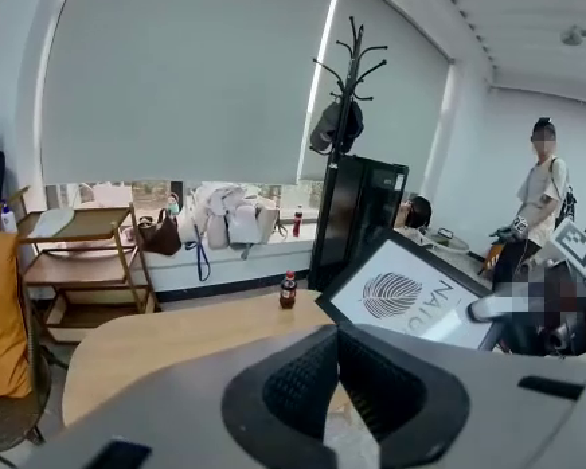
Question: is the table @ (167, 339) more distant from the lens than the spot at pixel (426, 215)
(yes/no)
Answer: No

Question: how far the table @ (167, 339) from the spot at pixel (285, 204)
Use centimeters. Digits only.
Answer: 134.1

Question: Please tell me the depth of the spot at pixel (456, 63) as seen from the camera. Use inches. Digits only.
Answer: 57.4

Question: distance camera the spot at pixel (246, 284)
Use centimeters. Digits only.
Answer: 148.9

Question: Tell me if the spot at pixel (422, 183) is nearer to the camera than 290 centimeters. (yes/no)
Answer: Yes

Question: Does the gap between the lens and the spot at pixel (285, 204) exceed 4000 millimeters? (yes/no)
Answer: No

